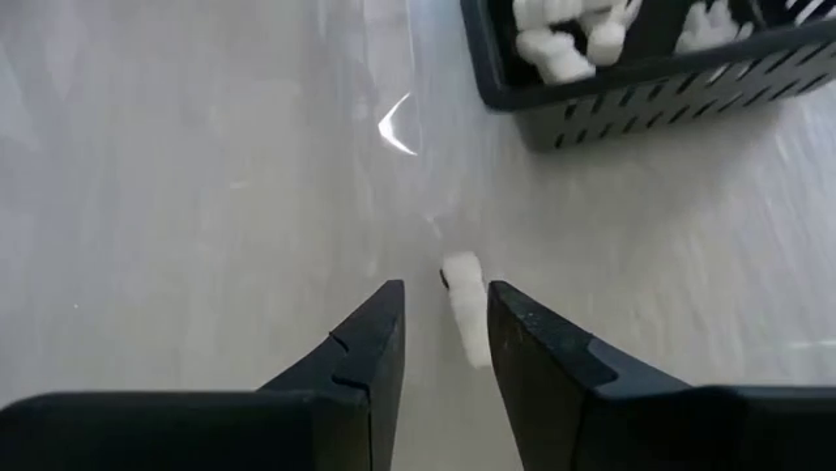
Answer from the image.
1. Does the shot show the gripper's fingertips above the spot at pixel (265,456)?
Yes.
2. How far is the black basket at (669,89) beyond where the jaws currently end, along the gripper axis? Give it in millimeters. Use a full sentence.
Projected onto the approach axis, the distance from the fingertips to the black basket at (669,89) comes to 10 millimeters.
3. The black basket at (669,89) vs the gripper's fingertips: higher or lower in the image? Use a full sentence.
The black basket at (669,89) is higher in the image.
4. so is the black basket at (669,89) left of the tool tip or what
no
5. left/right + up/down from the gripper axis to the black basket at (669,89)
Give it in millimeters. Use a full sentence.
In the gripper's own frame, pointing the fingers straight at the black basket at (669,89) calls for a shift of 50 millimeters to the right and 53 millimeters up.
